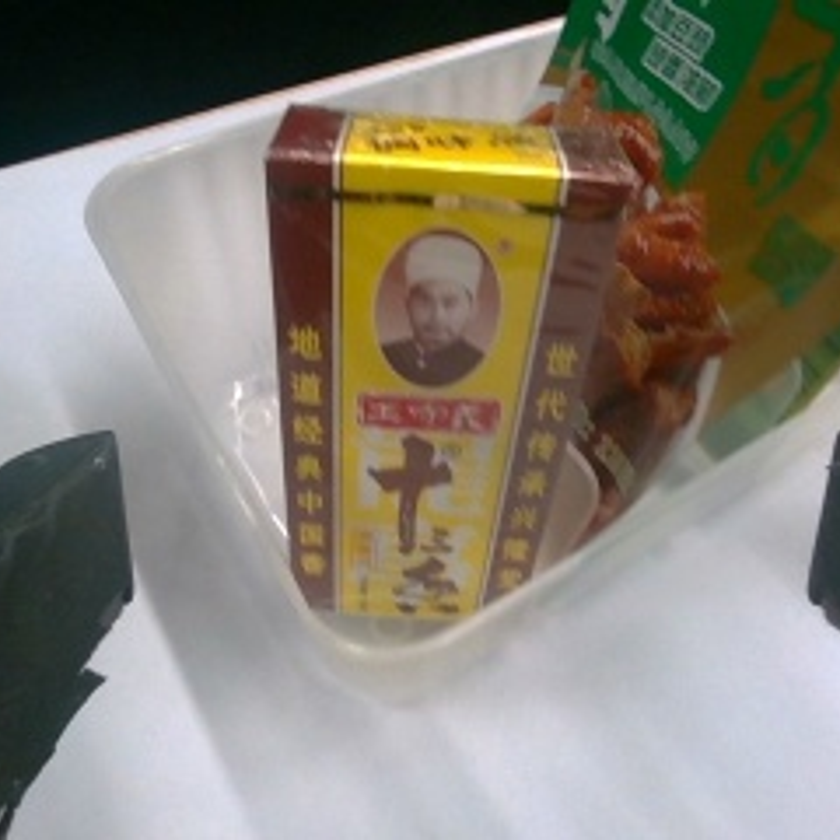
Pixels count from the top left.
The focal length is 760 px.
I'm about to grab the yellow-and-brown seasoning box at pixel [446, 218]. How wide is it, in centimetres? 5.8
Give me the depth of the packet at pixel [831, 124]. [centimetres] 13.6
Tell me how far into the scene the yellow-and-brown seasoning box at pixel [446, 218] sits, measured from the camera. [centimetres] 12.5
